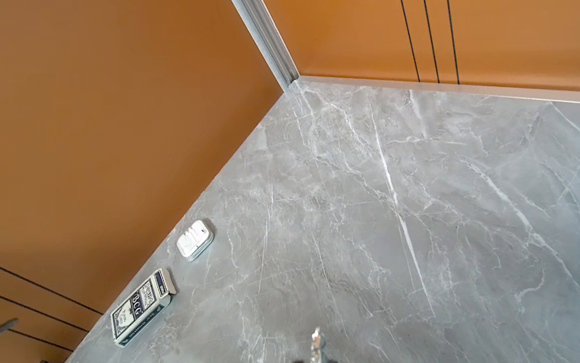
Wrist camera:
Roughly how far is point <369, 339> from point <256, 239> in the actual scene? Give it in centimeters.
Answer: 23.9
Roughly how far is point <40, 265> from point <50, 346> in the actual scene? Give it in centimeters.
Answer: 14.8
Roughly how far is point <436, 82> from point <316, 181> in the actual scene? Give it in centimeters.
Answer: 27.7
